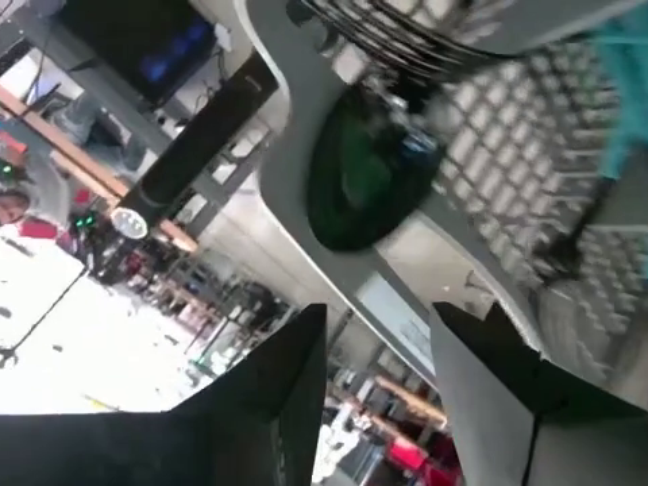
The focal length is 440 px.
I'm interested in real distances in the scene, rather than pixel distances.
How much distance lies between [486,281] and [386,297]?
0.062 metres

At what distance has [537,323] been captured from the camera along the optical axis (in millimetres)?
204

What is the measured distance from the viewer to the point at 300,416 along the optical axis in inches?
2.71

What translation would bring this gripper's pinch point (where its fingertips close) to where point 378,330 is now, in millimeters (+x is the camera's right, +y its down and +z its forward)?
(4, 11, 49)

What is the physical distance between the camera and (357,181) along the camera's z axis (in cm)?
14.1

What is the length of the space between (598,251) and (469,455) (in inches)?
5.30

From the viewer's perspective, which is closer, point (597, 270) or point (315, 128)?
point (315, 128)

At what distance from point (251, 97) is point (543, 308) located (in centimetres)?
139.6

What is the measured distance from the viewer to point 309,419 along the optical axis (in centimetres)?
7.6

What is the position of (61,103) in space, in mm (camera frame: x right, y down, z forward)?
(-1256, -670, 2158)

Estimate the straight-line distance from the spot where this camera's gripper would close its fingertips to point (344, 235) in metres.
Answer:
0.041

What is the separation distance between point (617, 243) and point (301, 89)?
0.466 ft

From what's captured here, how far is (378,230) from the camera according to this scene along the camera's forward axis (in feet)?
0.475

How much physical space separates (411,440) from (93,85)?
3.236m

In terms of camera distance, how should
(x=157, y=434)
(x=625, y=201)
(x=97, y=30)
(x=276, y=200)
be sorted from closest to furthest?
1. (x=157, y=434)
2. (x=276, y=200)
3. (x=625, y=201)
4. (x=97, y=30)

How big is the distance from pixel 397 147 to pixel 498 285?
0.289 ft

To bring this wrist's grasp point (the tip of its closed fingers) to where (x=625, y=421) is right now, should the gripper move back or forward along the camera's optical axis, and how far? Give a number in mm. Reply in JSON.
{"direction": "back", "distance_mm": 66}

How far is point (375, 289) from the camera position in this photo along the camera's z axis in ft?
0.507

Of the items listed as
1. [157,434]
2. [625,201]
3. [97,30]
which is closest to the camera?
[157,434]

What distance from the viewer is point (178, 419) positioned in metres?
0.036

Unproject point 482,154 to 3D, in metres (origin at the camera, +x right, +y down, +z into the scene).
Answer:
(0.067, -0.037, 0.181)

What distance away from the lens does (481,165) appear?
7.14 inches

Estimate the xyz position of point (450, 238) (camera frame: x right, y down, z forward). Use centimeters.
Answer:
(5.2, -0.2, 17.8)

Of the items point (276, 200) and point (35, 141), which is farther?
point (35, 141)

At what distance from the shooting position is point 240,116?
1.451 metres

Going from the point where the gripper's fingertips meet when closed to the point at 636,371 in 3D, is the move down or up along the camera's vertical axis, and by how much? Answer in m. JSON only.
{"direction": "down", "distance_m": 0.037}

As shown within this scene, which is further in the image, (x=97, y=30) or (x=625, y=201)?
(x=97, y=30)
